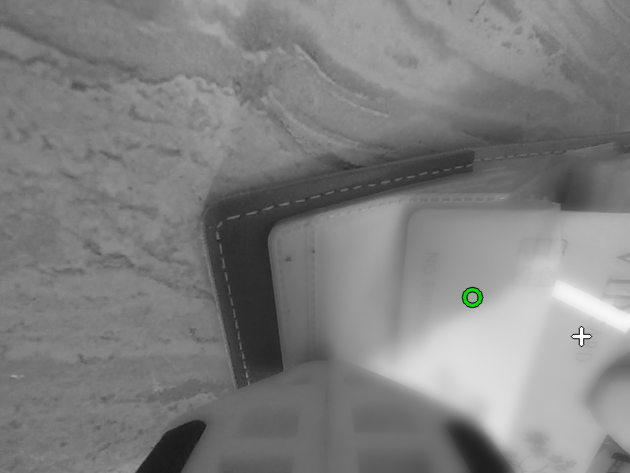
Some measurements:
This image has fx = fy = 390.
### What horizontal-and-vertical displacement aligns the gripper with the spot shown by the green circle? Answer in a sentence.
I'd say 0.032 m right and 0.024 m up.

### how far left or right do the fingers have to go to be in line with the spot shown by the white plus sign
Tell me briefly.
Looks like 0.058 m right.

